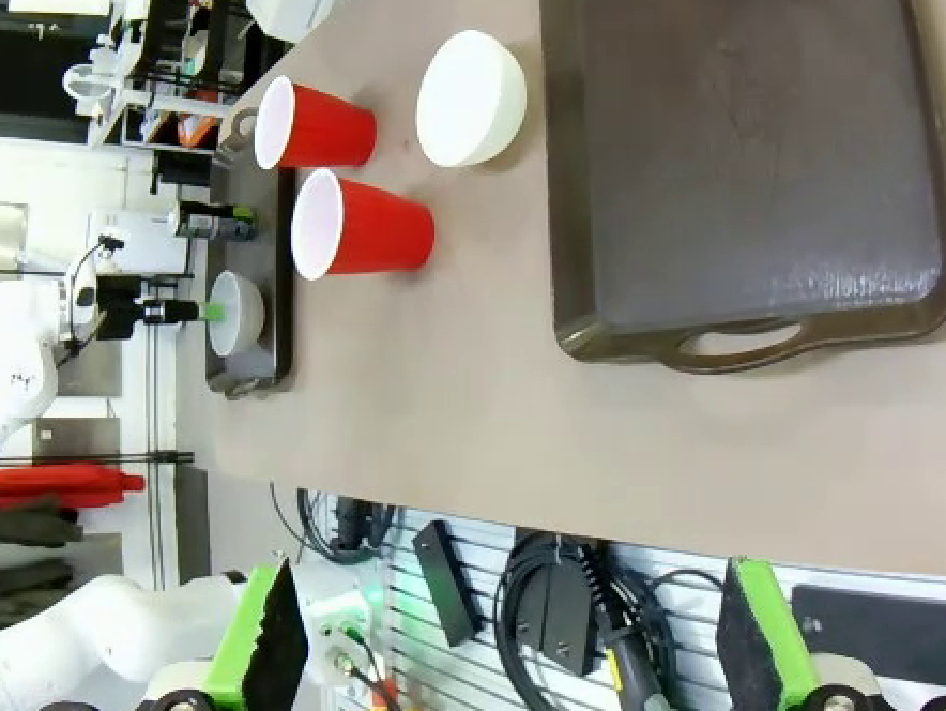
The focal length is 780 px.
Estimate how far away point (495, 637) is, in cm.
83.4
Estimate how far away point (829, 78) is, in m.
0.398
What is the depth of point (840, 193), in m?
0.397
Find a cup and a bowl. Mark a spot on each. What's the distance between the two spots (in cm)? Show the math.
Cup: pixel (349, 225), depth ≈ 64.0 cm
Bowl: pixel (474, 93), depth ≈ 59.1 cm
Gap across the image ≈ 14.4 cm
Depth gap = 64.0 - 59.1 = 4.9 cm
Straight-line distance = √(gap across the image² + depth gap²) = √(14.4² + 4.9²) = 15.2 cm
